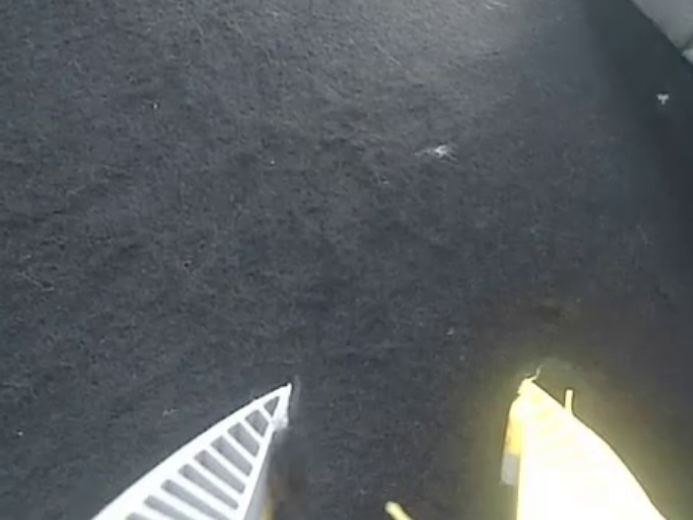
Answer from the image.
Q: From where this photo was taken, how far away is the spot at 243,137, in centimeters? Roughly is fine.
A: 26 centimeters
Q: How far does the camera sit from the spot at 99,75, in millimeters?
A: 254 millimeters
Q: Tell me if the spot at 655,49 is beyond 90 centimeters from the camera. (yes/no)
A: no
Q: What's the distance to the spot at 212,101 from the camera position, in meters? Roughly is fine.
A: 0.26 meters
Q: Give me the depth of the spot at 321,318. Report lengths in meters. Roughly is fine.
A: 0.23 meters
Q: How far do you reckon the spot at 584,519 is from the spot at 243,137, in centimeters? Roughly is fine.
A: 20 centimeters
